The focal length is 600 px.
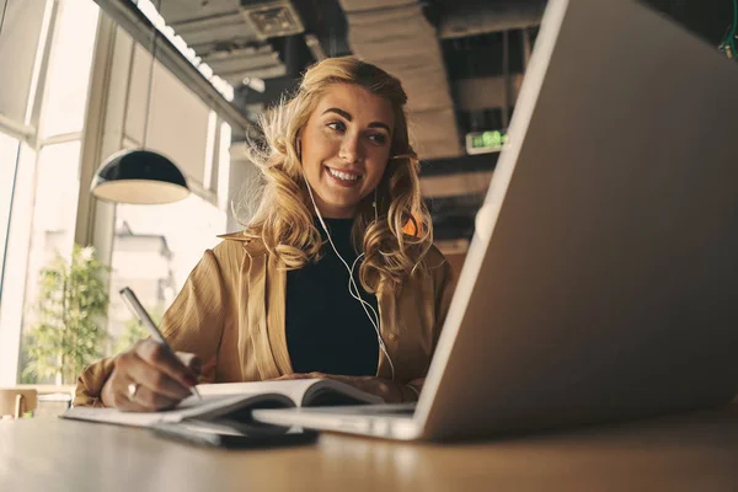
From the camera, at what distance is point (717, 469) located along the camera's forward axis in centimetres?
39

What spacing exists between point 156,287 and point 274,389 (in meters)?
6.77

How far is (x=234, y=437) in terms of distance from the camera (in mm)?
526

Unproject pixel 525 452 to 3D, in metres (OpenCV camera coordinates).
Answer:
(0.12, 0.16, 0.46)

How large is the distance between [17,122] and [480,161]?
5752 mm

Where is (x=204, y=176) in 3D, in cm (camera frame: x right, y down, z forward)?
(-224, -95, 812)

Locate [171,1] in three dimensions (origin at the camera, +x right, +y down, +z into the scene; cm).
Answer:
(-180, -223, 543)

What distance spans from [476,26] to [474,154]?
117 inches

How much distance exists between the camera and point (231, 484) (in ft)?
1.20

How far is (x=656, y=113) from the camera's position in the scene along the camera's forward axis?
0.44 metres

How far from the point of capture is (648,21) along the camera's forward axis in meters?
0.42

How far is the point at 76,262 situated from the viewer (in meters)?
5.75

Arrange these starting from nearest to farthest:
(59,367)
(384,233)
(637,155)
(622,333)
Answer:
(637,155) → (622,333) → (384,233) → (59,367)

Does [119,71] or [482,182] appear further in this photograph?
[482,182]

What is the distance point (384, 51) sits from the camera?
549 cm

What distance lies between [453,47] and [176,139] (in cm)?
370

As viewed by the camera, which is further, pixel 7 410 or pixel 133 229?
pixel 133 229

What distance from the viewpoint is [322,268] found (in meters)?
1.62

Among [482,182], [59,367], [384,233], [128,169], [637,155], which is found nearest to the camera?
[637,155]

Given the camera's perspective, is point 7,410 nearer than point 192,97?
Yes

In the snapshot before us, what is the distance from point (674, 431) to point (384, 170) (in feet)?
4.20

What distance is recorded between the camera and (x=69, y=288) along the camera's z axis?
18.6 ft

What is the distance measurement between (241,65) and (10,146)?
7.83 feet
